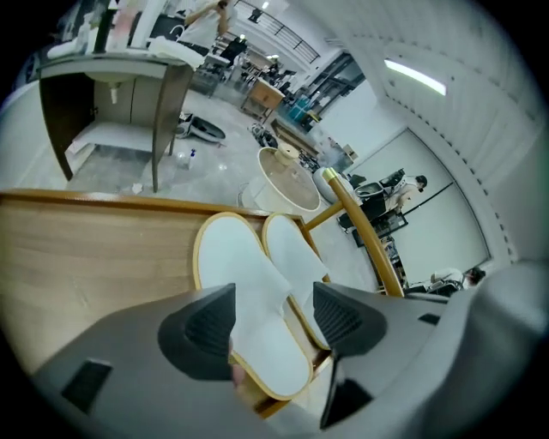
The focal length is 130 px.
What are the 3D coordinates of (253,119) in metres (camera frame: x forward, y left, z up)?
(2.256, 0.432, 2.090)

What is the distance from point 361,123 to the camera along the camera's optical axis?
262.1 cm

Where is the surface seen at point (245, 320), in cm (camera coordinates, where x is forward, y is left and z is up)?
(13.6, 3.6, -12.4)

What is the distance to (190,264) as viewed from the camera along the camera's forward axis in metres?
0.136

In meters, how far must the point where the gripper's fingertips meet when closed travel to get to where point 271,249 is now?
0.101

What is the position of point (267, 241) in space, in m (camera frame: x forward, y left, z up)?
(0.214, 0.012, -0.035)

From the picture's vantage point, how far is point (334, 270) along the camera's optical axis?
4.920ft

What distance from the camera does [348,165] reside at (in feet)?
9.499

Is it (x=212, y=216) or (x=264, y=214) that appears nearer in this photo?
(x=212, y=216)

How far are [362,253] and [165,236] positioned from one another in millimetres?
2999

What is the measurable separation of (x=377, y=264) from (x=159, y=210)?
346 millimetres

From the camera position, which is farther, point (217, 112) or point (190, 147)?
point (217, 112)

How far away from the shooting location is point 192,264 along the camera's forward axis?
13.7 centimetres

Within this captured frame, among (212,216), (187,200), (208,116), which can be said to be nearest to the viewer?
(212,216)

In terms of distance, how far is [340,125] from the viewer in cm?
307.2

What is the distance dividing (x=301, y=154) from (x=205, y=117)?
2.003m

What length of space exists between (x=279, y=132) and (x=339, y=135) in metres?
2.003

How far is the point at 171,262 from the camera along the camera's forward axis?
0.400ft

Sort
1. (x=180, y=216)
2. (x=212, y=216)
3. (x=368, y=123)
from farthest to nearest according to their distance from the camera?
(x=368, y=123) → (x=212, y=216) → (x=180, y=216)

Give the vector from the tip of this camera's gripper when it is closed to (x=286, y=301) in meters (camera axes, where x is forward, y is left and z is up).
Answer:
(0.078, -0.011, -0.077)

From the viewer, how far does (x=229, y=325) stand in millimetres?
76

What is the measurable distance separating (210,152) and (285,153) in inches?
31.95

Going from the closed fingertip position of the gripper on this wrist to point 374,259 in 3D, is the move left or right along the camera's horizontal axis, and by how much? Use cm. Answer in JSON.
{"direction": "right", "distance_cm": 17.2}

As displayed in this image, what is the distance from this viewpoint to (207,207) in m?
0.172

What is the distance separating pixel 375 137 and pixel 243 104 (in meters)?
3.205

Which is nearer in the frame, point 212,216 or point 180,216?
point 180,216

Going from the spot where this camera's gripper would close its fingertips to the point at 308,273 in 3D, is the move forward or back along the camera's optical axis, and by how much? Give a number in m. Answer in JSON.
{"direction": "forward", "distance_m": 0.084}
